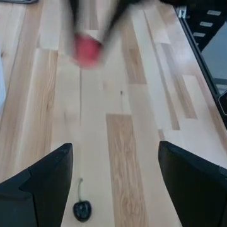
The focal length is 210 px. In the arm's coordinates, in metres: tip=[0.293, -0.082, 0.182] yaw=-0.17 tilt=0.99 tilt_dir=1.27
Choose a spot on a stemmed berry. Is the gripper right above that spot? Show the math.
Stemmed berry: pixel (81, 209)
Going straight down, the gripper lands at: (74, 215)
Gap right in the image ≈ 0.009 m
Gap up in the image ≈ 0.009 m
Image right, in the arm's axes = (cos(yaw), sin(yaw)) = (cos(-0.17), sin(-0.17)) = (0.986, -0.169)
Image up, in the arm's axes = (-sin(yaw), cos(yaw)) = (0.169, 0.986)
Move = gap right × image right + gap up × image up = 0.009 × (0.986, -0.169) + 0.009 × (0.169, 0.986) = (0.010, 0.007) m
Target = tip + move = (0.293, -0.082) + (0.010, 0.007) = (0.303, -0.075) m
Length of the move = √(0.010² + 0.007²) = 0.012 m
Lined up (within 0.02 m)? 0.012 < 0.02, so yes
